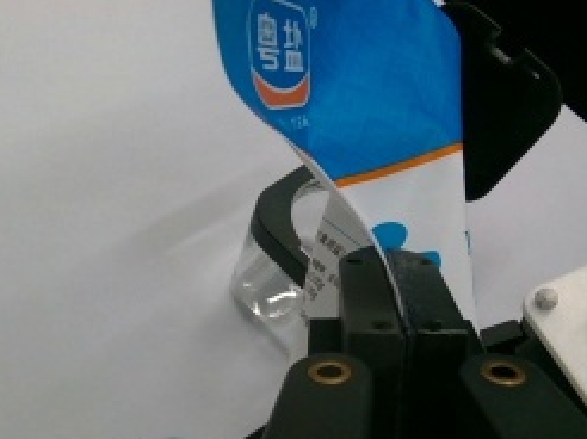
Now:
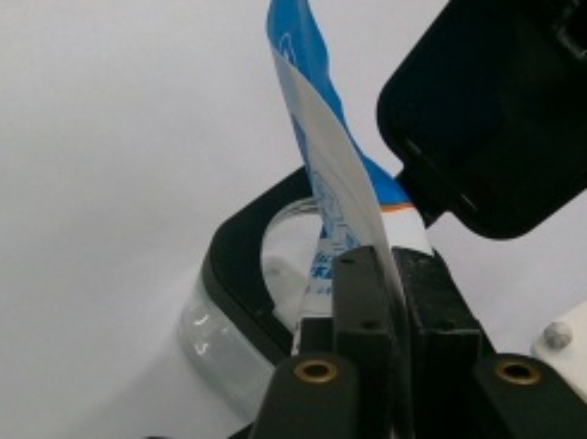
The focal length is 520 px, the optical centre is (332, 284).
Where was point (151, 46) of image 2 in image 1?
[207, 82]
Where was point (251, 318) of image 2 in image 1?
[284, 250]
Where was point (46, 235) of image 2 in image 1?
[134, 217]
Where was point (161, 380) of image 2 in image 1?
[218, 321]
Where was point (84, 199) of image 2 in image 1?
[161, 193]
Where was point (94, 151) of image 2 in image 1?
[167, 159]
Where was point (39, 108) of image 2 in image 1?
[127, 129]
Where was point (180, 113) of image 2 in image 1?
[229, 131]
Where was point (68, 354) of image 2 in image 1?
[151, 300]
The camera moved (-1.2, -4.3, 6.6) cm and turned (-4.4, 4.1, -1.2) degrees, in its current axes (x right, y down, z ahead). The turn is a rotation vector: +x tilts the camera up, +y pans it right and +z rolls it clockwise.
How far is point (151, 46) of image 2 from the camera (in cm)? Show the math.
In image 1: (207, 82)
Lens distortion: small
With the camera's turn undone = (207, 82) rotated by (4.4, -4.1, 1.2) degrees = (167, 27)
Shift in y = 27 - 46 = -19 px
Pixels from centre = 27 - 284 = -257 px
Depth = (focal length * move down - pixels from centre * move ahead) / shift = (520 * (-4.3) - (-257) * 6.6) / (-19) = (-2236 - (-1696.2)) / (-19) = -539.8 / (-19) = 28.4 cm
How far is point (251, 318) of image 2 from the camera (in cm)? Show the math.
In image 1: (284, 250)
Lens distortion: small
With the camera's turn undone = (284, 250) rotated by (4.4, -4.1, 1.2) degrees = (247, 208)
Shift in y = 208 - 318 = -110 px
Pixels from centre = 208 - 284 = -76 px
Depth = (focal length * move down - pixels from centre * move ahead) / shift = (520 * (-4.3) - (-76) * 6.6) / (-110) = (-2236 - (-501.6)) / (-110) = -1734.4 / (-110) = 15.8 cm
